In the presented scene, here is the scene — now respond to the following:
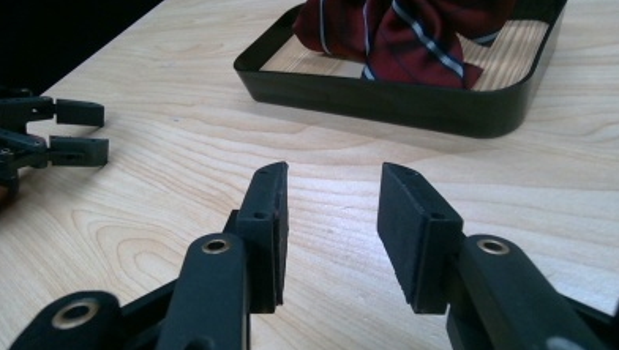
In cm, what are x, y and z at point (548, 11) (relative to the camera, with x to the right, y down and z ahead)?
(13.7, -9.4, 19.8)

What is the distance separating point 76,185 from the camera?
0.285 meters

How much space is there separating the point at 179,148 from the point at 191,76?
0.381 ft

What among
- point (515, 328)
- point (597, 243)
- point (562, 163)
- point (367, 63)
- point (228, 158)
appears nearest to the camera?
point (515, 328)

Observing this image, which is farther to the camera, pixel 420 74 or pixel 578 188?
pixel 420 74

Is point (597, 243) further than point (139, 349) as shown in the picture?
Yes

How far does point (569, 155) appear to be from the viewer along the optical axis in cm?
15.4

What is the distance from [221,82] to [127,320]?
11.09 inches

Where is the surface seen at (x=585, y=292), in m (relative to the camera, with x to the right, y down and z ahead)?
(0.096, 0.041, 0.119)

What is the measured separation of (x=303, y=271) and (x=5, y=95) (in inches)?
12.64

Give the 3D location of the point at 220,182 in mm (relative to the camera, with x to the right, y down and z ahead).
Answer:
(-58, 5, 224)

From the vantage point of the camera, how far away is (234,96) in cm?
29.0

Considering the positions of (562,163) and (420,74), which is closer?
(562,163)

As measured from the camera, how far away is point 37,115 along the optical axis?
0.304m

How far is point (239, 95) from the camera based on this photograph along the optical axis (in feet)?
0.952

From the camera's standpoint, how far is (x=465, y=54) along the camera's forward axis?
20.7 centimetres

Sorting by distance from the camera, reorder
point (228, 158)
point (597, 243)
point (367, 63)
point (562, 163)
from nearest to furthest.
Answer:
1. point (597, 243)
2. point (562, 163)
3. point (367, 63)
4. point (228, 158)

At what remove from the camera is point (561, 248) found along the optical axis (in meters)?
0.131

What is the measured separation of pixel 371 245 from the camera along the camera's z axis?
159mm

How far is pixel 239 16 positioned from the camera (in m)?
0.415

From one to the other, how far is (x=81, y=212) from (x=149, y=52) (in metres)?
0.265

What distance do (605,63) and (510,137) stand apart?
2.72 inches

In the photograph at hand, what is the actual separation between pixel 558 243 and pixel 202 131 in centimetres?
23.6
